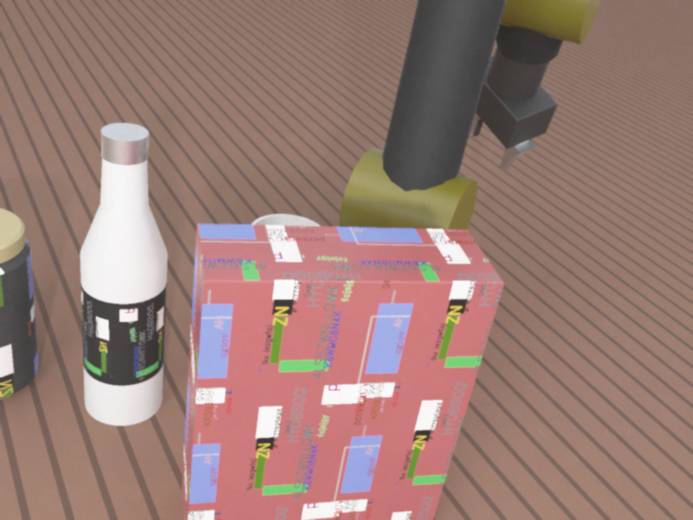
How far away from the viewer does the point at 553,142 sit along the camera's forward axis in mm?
1290

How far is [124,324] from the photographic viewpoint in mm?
552

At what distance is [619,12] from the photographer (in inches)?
92.70

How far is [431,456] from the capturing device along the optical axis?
507 millimetres

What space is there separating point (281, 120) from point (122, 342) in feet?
2.27

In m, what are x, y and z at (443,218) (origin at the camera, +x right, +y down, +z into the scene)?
(0.081, -0.034, 0.648)

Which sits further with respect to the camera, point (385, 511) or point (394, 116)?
point (394, 116)

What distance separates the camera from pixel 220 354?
1.395ft

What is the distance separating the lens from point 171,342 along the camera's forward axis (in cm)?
69.6

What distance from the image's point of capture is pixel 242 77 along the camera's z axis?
4.377 ft

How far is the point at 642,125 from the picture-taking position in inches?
56.73

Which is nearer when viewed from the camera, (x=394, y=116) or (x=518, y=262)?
(x=394, y=116)

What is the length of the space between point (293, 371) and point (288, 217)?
285 millimetres

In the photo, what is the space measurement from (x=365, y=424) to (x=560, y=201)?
70.0 centimetres

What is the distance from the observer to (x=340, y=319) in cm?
43.0

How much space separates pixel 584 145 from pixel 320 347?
3.237ft

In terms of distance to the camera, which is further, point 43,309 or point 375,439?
point 43,309

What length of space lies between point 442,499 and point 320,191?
50.6cm

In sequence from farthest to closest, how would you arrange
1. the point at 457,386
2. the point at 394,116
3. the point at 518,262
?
the point at 518,262 > the point at 394,116 > the point at 457,386

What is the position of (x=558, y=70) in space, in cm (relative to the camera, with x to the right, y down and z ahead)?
(45.8, -40.9, 168.0)

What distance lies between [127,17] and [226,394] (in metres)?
1.28

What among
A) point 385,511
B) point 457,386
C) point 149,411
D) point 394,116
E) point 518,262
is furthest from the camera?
point 518,262

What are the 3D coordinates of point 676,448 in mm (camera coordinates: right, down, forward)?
(287, 164, 676)
